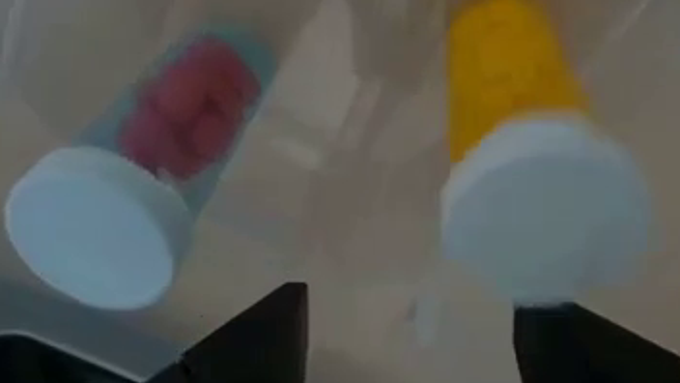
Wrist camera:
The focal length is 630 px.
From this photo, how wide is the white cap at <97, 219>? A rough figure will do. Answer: 27 mm.
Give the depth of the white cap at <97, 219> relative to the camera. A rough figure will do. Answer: 95 mm.
